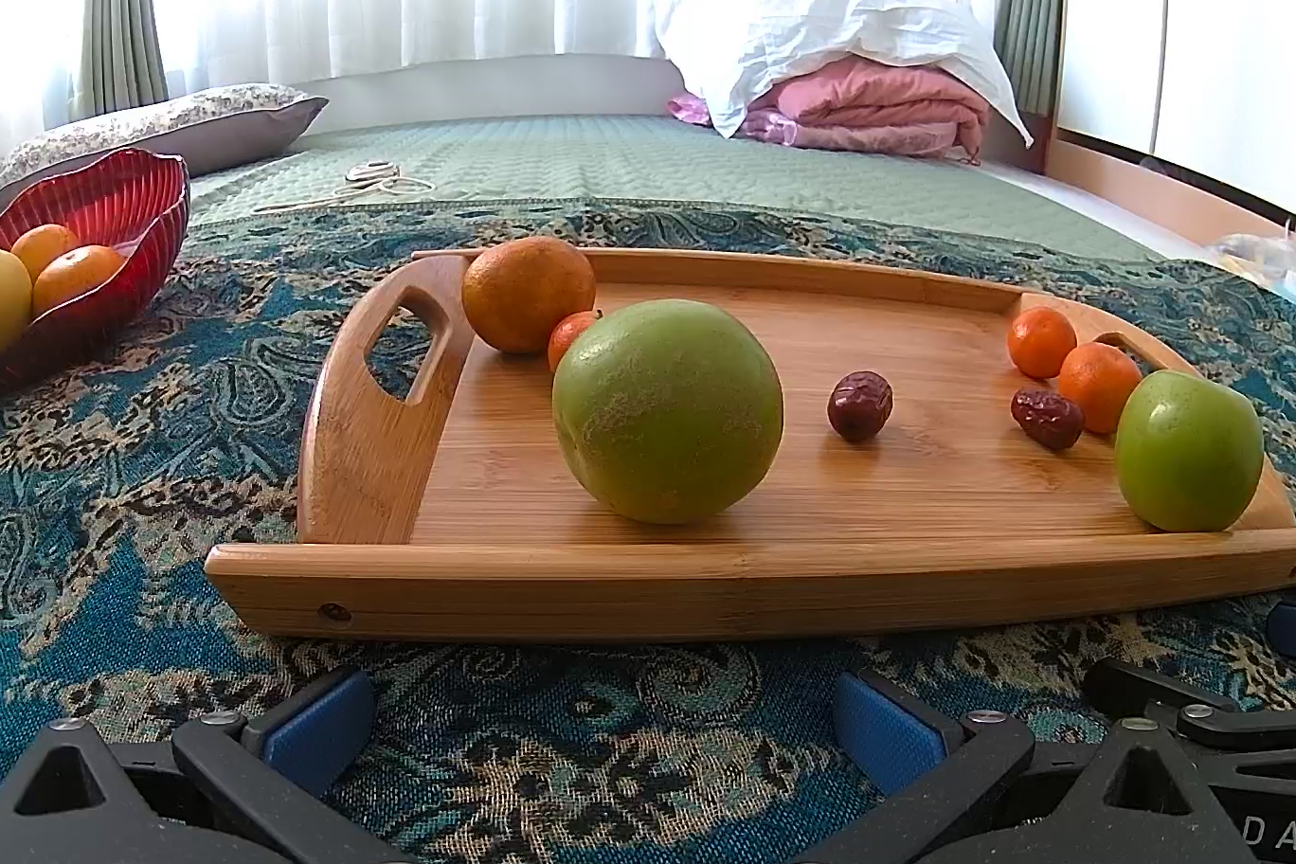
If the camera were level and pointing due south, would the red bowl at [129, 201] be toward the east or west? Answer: east
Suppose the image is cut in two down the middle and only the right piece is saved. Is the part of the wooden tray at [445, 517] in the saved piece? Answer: no
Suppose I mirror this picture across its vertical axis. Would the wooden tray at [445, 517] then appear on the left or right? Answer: right
